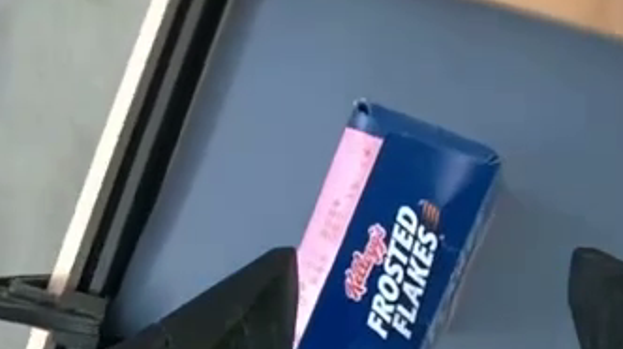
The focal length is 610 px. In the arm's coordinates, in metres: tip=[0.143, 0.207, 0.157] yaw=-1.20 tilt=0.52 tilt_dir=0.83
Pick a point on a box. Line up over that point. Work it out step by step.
Box: at (398, 220)
Going straight down, the gripper lands at: (467, 263)
Offset right in the image ≈ -0.017 m
Offset up in the image ≈ 0.011 m
Image right, in the arm's axes = (cos(yaw), sin(yaw)) = (cos(-1.20), sin(-1.20)) = (0.362, -0.932)
Image up, in the arm's axes = (-sin(yaw), cos(yaw)) = (0.932, 0.362)
Move = offset right · image right + offset up · image up = -0.017 · (0.362, -0.932) + 0.011 · (0.932, 0.362) = (0.004, 0.020) m
Target = tip + move = (0.143, 0.207) + (0.004, 0.020) = (0.147, 0.227) m
Distance to move = √(0.004² + 0.020²) = 0.02040 m
Lined up before the move (within 0.02 m)? 0.02040 ≥ 0.02, so no
